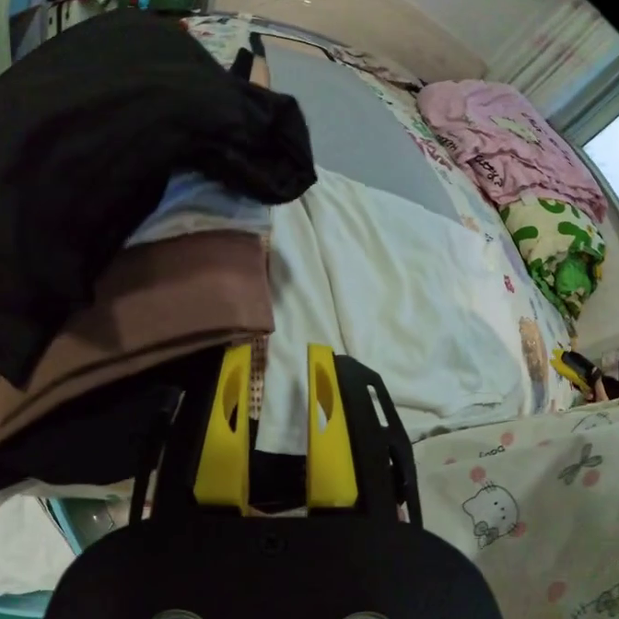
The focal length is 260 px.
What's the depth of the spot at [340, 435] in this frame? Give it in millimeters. ~74 millimeters
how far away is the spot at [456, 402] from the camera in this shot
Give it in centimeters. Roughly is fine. ~36 centimeters
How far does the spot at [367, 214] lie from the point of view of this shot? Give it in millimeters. ~428 millimeters
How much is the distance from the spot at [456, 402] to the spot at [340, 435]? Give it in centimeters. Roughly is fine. ~37 centimeters
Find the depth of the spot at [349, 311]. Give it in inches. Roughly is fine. ~13 inches
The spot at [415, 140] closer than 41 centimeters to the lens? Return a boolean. false
